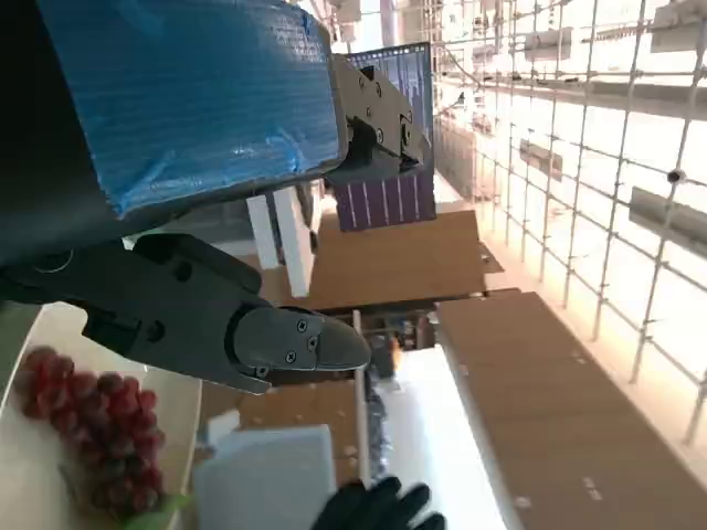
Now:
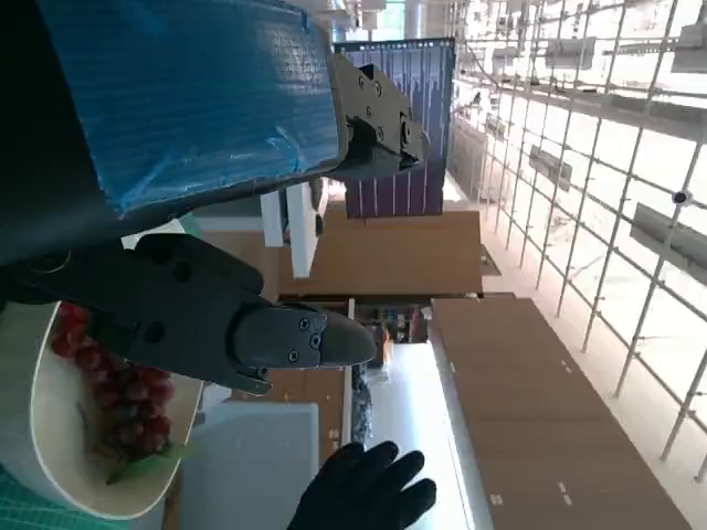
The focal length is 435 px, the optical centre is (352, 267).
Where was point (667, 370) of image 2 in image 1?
[682, 351]
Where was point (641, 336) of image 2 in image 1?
[651, 319]
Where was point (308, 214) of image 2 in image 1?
[301, 231]
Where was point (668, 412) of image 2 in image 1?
[688, 393]
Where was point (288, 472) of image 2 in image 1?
[305, 497]
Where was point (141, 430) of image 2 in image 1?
[131, 486]
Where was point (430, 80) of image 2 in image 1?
[409, 86]
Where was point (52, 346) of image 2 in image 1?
[22, 410]
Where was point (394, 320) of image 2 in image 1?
[401, 328]
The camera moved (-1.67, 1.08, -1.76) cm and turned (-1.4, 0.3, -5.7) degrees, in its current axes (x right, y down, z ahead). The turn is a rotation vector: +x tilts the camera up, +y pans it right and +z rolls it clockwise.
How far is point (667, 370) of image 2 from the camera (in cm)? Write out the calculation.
Match in image 1: (682, 351)
Lens distortion: small
Corrected for the turn = (682, 351) rotated by (1.4, -0.3, 5.7) degrees = (667, 372)
Disparity in y = 372 - 370 = 2 px, too small to triangulate
Depth by eye ≈ 299.2 cm
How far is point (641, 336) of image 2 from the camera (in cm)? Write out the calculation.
Match in image 1: (651, 319)
Lens distortion: small
Corrected for the turn = (651, 319) rotated by (1.4, -0.3, 5.7) degrees = (641, 337)
Disparity in y = 337 - 336 = 1 px, too small to triangulate
Depth by eye ≈ 321.4 cm
